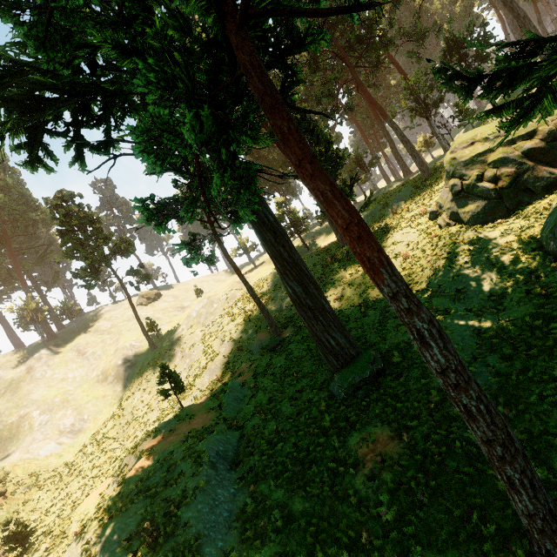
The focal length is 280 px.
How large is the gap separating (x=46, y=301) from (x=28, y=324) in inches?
628

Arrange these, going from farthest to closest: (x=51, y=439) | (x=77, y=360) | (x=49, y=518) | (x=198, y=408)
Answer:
1. (x=77, y=360)
2. (x=51, y=439)
3. (x=49, y=518)
4. (x=198, y=408)

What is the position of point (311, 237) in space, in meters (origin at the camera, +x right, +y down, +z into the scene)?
(5.52, -6.99, 47.09)

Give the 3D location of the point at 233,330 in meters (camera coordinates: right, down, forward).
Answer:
(-4.81, 5.55, 29.86)

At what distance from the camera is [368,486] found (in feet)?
30.2

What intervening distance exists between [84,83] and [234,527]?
19398mm

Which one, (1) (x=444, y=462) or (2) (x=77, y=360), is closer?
(1) (x=444, y=462)

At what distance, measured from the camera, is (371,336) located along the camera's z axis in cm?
1662

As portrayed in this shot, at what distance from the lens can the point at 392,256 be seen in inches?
842

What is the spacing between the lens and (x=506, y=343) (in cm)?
1124

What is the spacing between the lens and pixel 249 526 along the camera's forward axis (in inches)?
404

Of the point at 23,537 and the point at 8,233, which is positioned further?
the point at 8,233

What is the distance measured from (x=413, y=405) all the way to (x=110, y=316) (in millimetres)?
61840

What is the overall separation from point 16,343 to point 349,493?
91.4 m

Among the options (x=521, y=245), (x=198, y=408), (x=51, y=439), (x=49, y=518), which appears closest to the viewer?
(x=521, y=245)

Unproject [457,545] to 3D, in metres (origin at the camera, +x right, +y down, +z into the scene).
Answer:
(4.46, 6.65, 6.94)

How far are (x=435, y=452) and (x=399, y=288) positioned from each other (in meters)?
6.66

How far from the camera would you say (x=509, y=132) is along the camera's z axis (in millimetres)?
4285

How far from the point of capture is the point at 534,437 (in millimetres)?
8258

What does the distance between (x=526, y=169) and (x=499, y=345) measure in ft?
34.6

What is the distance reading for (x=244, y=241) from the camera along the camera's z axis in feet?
184

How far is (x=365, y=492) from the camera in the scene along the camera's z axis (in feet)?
29.8

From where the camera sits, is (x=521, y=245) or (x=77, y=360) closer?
(x=521, y=245)
